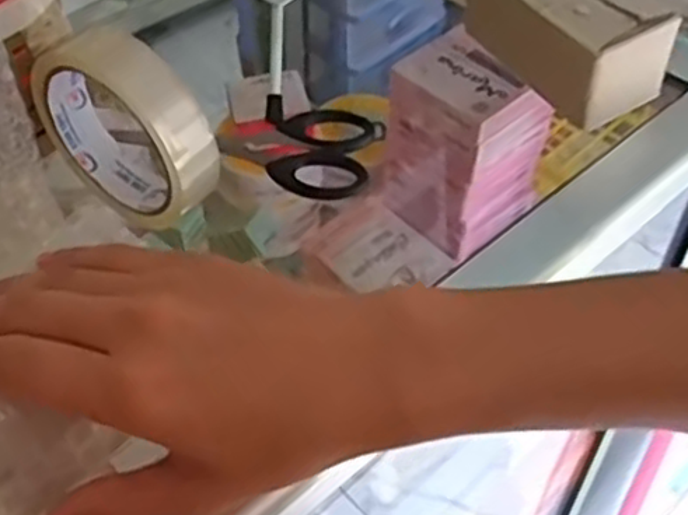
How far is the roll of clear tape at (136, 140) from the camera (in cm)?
38.7
